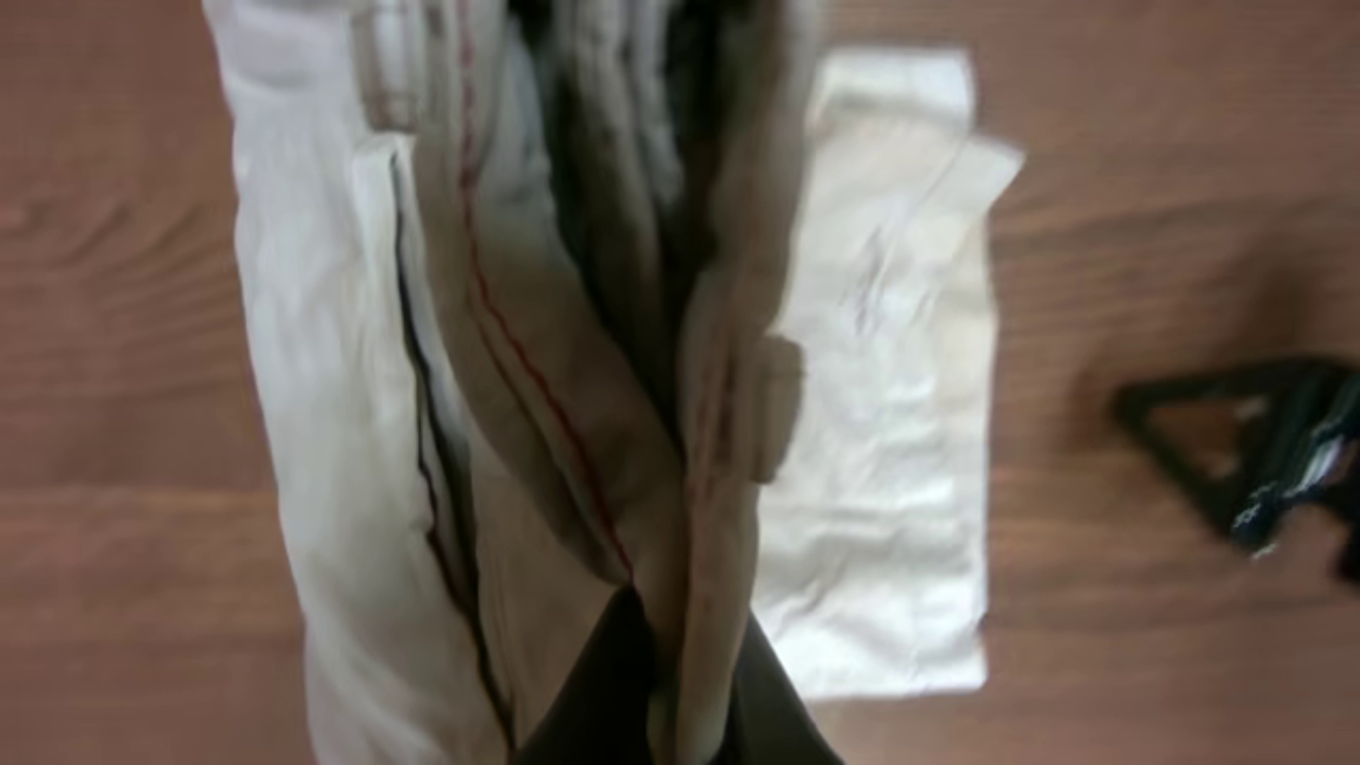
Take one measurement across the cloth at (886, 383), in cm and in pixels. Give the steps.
Physical span ≈ 29.5 cm
Endpoints: (864, 695), (910, 51)
Span in pixels = √((910 - 864)² + (695 - 51)²) = 646 px
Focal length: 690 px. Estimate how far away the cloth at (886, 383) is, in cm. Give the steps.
Depth = focal length × physical span / span in pixels = 690 × 29.5 / 646 = 31.5 cm
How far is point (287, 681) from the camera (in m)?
0.318
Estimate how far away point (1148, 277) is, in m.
0.314
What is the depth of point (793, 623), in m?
0.315
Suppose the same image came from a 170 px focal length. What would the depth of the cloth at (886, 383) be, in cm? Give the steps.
Depth = focal length × physical span / span in pixels = 170 × 29.5 / 646 = 7.8 cm
